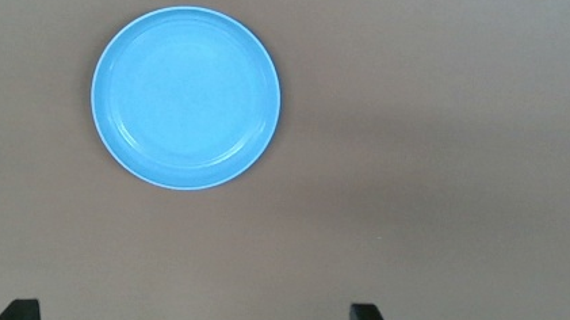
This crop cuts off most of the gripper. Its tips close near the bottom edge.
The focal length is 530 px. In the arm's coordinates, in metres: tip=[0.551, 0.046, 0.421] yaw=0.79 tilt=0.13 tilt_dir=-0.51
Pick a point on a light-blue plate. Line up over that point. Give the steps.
Light-blue plate: at (184, 96)
Going straight down, the gripper lands at: (207, 86)
Offset right in the picture ~ -0.026 m
Offset up in the picture ~ -0.011 m
Picture right, in the arm's axes = (cos(yaw), sin(yaw)) = (cos(0.79), sin(0.79)) = (0.704, 0.710)
Picture up, in the arm's axes = (-sin(yaw), cos(yaw)) = (-0.710, 0.704)
Move = offset right * picture right + offset up * picture up = -0.026 * (0.704, 0.710) + (-0.011) * (-0.710, 0.704) = (-0.010, -0.026) m
New position = tip + move = (0.551, 0.046) + (-0.010, -0.026) = (0.541, 0.020) m
Length of the move = sqrt((-0.010)**2 + (-0.026)**2) = 0.028 m
Lined up already (within 0.02 m)? 0.028 >= 0.02, so no
